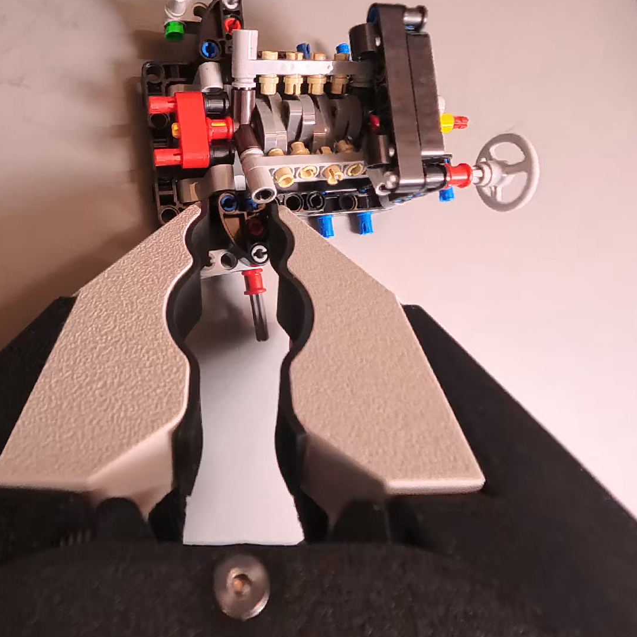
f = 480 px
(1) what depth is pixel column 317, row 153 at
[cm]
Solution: 14.7 centimetres.
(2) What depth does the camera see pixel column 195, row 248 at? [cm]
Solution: 11.1 centimetres.
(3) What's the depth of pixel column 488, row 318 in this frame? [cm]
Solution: 20.4 centimetres.
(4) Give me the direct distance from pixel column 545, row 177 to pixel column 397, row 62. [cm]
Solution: 11.3 centimetres.
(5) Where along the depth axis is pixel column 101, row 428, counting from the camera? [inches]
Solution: 2.7 inches.
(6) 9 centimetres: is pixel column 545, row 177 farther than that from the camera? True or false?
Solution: True.
